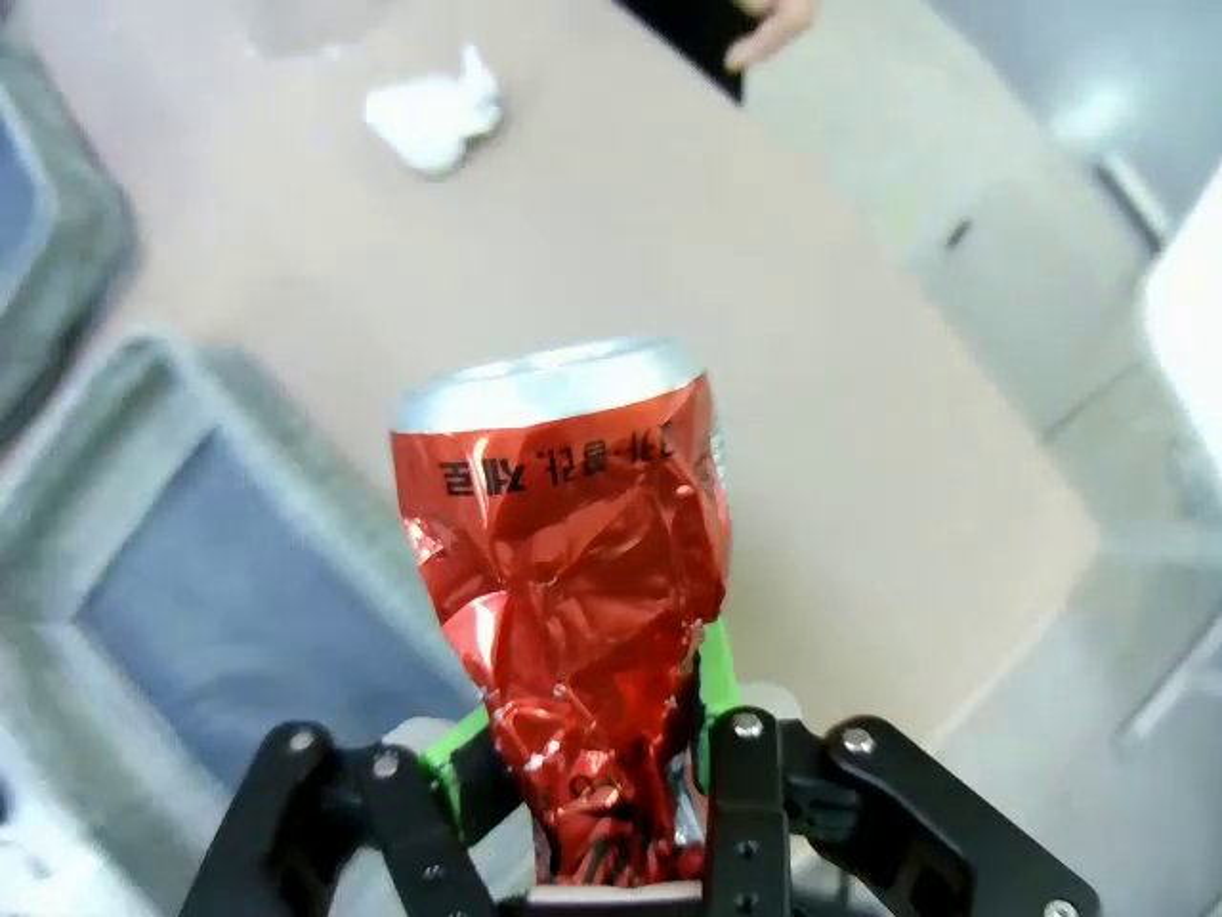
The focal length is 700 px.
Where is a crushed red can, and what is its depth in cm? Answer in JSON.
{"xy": [562, 497], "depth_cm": 9.6}
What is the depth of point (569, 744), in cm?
10.3
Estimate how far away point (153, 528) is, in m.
0.315
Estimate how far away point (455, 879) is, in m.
0.077
